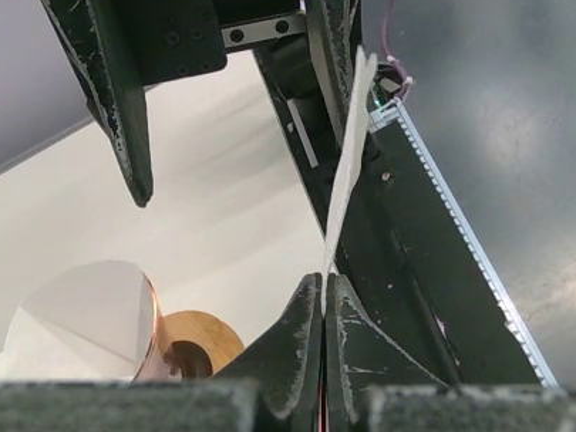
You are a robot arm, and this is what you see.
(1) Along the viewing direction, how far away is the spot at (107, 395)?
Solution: approximately 1.4 inches
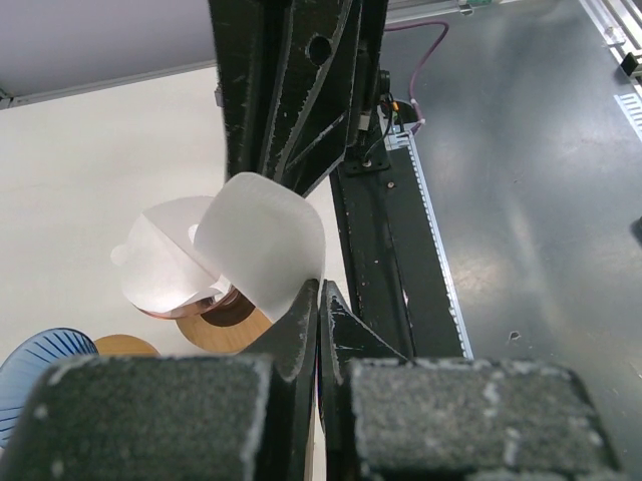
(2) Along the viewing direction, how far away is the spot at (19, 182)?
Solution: approximately 28.2 inches
